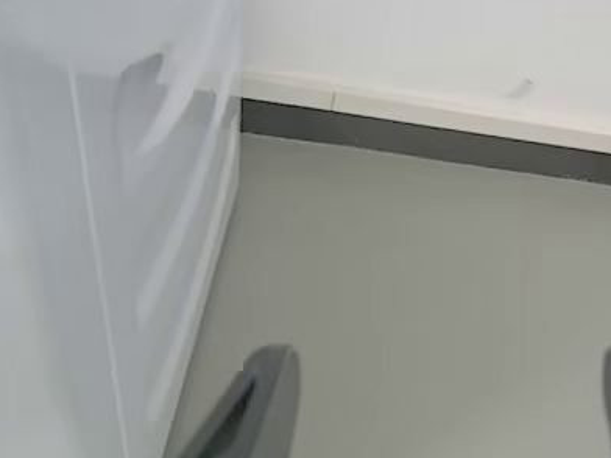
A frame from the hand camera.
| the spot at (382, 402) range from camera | 637 mm |
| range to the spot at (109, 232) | 375 mm |
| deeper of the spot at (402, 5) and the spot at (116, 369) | the spot at (402, 5) |
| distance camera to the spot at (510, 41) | 850 mm |
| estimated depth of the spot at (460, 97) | 895 mm |
